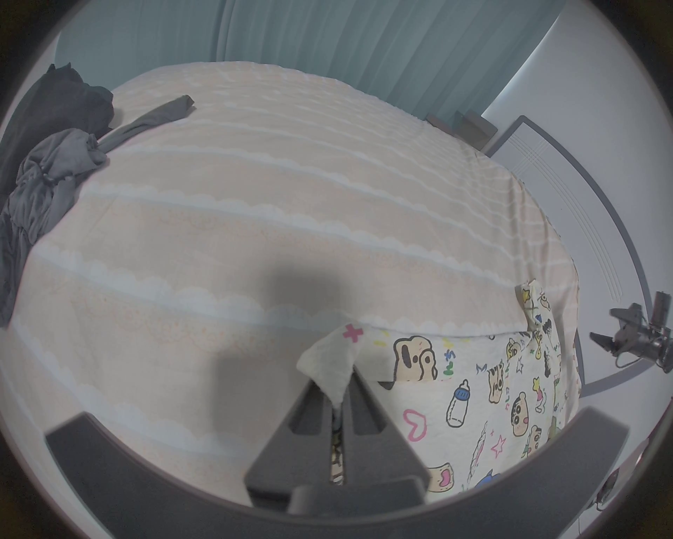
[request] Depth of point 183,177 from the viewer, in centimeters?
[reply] It's about 12.4cm away.
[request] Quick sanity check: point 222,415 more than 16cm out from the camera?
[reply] no
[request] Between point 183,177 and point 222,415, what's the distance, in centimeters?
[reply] About 18.7cm.
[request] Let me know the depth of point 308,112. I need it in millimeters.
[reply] It's about 271mm away.
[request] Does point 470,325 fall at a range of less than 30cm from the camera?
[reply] yes
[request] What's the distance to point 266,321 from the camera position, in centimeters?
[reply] Approximately 10.0cm.
